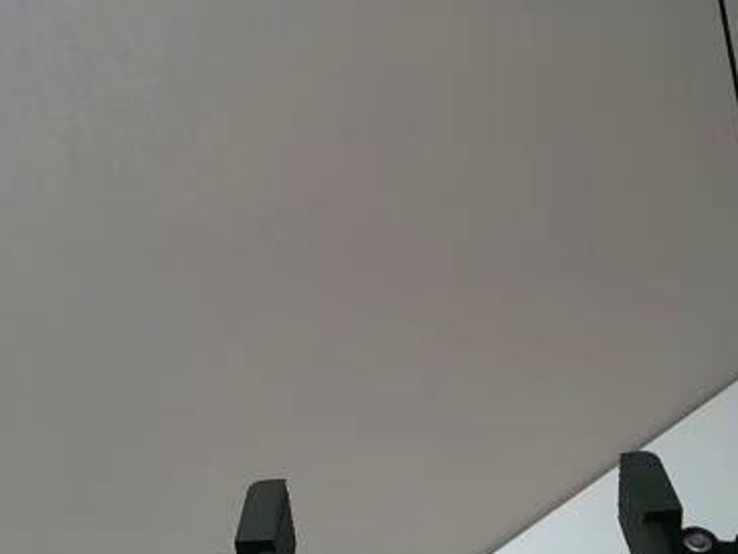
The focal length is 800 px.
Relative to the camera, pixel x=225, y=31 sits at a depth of 12 in.
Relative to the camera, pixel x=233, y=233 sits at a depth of 13 in.
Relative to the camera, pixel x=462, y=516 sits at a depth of 16 in.
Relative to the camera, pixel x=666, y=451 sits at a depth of 17 in.
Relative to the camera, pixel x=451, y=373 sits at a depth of 15 in.
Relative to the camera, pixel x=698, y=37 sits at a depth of 17 in.
